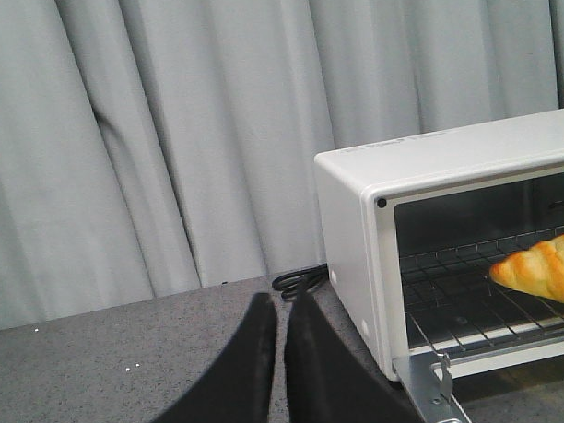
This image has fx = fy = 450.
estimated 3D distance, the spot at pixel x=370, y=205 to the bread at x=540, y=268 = 6.4 inches
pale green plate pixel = Not in frame
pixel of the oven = x=351, y=233
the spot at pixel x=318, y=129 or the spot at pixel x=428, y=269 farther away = The spot at pixel x=318, y=129
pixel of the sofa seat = Not in the image
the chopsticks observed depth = Not visible
